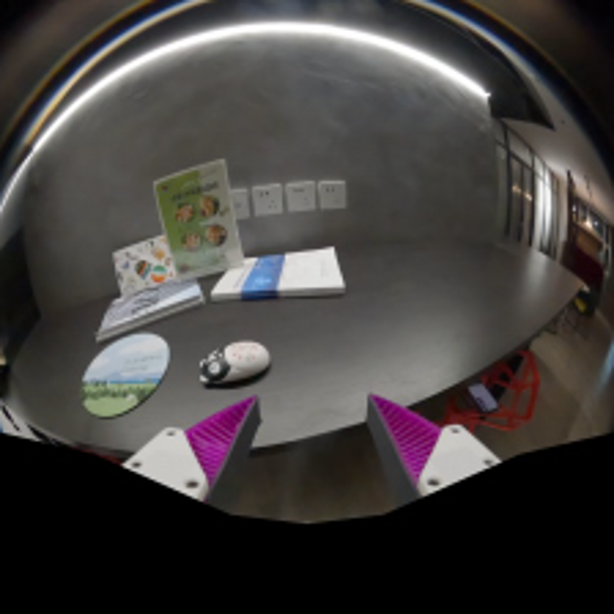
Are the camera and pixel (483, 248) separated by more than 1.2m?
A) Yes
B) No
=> B) No
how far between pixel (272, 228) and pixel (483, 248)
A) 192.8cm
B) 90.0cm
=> B) 90.0cm
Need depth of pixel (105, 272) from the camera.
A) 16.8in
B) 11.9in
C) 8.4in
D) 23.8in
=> D) 23.8in
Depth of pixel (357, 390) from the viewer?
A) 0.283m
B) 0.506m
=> A) 0.283m
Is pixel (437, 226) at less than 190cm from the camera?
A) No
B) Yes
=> B) Yes
